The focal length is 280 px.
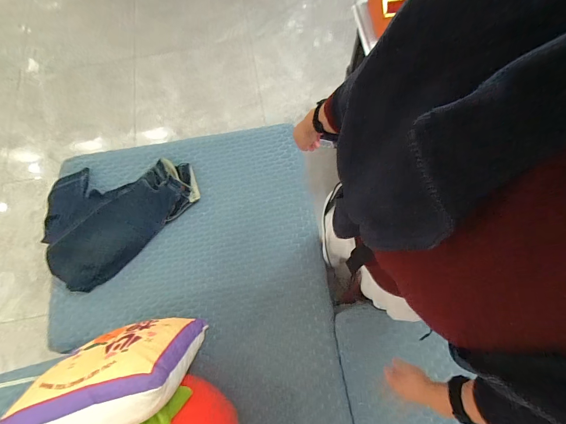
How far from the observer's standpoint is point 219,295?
96.6 cm

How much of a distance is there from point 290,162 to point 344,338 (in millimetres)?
654

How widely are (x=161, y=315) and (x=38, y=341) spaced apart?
888mm

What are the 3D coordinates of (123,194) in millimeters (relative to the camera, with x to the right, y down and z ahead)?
(-583, -65, 1026)

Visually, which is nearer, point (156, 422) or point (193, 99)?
point (156, 422)

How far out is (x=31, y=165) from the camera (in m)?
1.58

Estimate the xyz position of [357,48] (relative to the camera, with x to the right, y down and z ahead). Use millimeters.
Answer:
(305, -669, 1152)

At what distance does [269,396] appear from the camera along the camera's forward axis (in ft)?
2.88

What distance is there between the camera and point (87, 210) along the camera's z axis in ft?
3.46

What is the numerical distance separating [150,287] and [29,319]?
86.6 cm

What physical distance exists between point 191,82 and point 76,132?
0.73 metres

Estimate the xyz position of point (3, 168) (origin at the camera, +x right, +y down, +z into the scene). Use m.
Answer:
(-1.597, -0.246, 1.603)

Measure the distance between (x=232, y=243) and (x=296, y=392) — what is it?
0.52 m

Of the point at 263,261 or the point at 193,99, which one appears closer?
the point at 263,261

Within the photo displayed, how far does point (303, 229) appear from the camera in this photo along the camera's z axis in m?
1.02

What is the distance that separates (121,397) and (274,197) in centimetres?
71.6

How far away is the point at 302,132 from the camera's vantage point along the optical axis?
672 mm

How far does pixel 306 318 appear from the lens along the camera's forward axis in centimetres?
93.2

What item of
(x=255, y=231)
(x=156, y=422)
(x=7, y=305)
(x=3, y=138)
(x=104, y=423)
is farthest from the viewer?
(x=3, y=138)

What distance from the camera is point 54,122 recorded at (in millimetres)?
1699

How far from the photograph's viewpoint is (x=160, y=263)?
1007 mm

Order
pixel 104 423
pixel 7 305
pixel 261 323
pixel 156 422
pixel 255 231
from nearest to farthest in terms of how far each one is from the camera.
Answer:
pixel 104 423, pixel 156 422, pixel 261 323, pixel 255 231, pixel 7 305

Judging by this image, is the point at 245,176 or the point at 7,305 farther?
the point at 7,305
